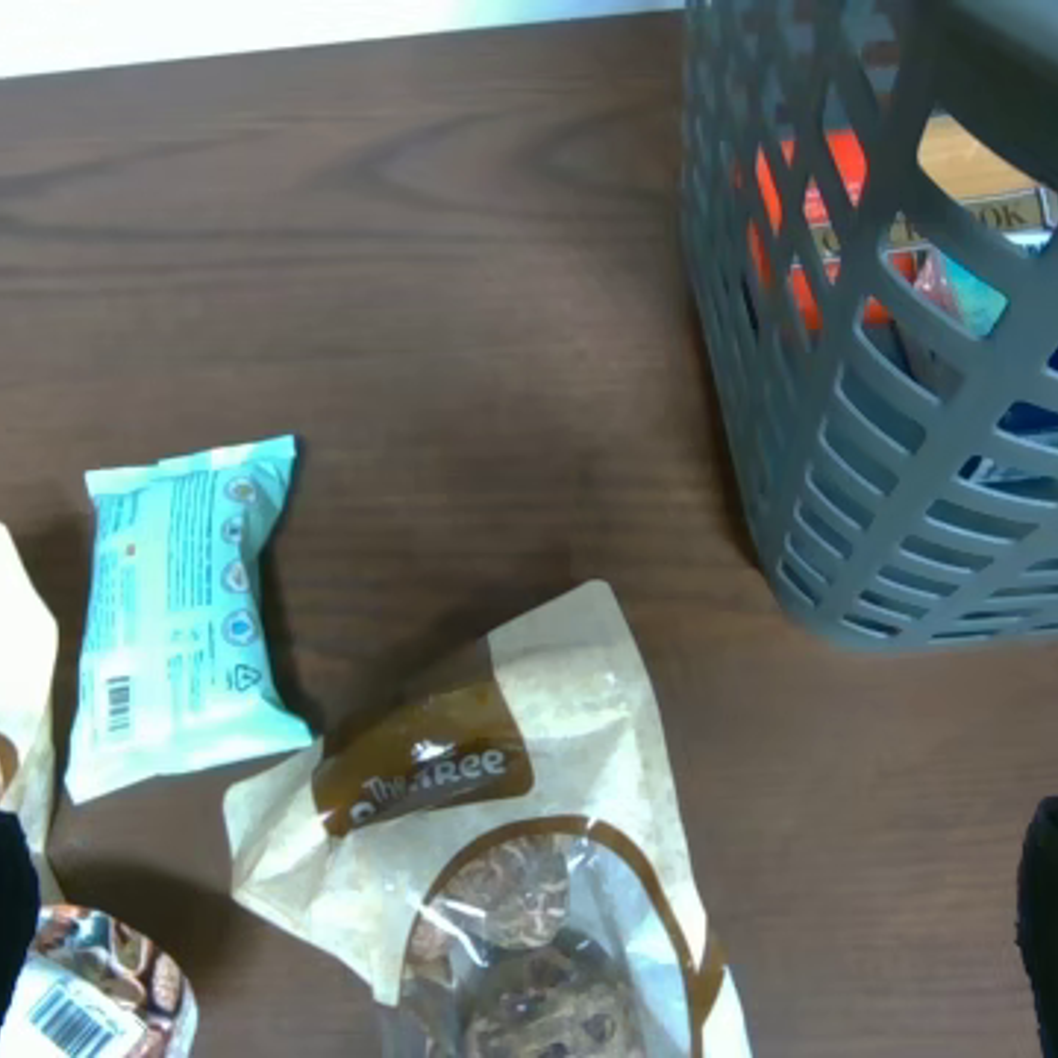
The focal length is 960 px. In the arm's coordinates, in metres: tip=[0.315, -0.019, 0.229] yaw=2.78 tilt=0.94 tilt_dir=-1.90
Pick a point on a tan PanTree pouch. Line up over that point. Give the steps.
Tan PanTree pouch: at (459, 841)
Where the gripper would land: (509, 971)
Offset right in the picture ~ -0.014 m
Offset up in the picture ~ 0.035 m
Picture right, in the arm's axes = (cos(yaw), sin(yaw)) = (cos(2.78), sin(2.78)) = (-0.935, 0.354)
Picture up, in the arm's axes = (-sin(yaw), cos(yaw)) = (-0.354, -0.935)
Move = offset right * picture right + offset up * picture up = -0.014 * (-0.935, 0.354) + 0.035 * (-0.354, -0.935) = (0.001, -0.038) m
Target = tip + move = (0.315, -0.019) + (0.001, -0.038) = (0.316, -0.057) m
Length of the move = sqrt(0.001**2 + (-0.038)**2) = 0.038 m
Lined up already (within 0.02 m)? 0.038 >= 0.02, so no
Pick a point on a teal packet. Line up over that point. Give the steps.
Teal packet: at (177, 703)
Where the gripper would land: (509, 971)
Offset right in the picture ~ -0.112 m
Offset up in the picture ~ 0.083 m
Picture right, in the arm's axes = (cos(yaw), sin(yaw)) = (cos(2.78), sin(2.78)) = (-0.935, 0.354)
Picture up, in the arm's axes = (-sin(yaw), cos(yaw)) = (-0.354, -0.935)
Move = offset right * picture right + offset up * picture up = -0.112 * (-0.935, 0.354) + 0.083 * (-0.354, -0.935) = (0.075, -0.117) m
Target = tip + move = (0.315, -0.019) + (0.075, -0.117) = (0.390, -0.136) m
Length of the move = sqrt(0.075**2 + (-0.117)**2) = 0.139 m
Lined up already (within 0.02 m)? 0.139 >= 0.02, so no
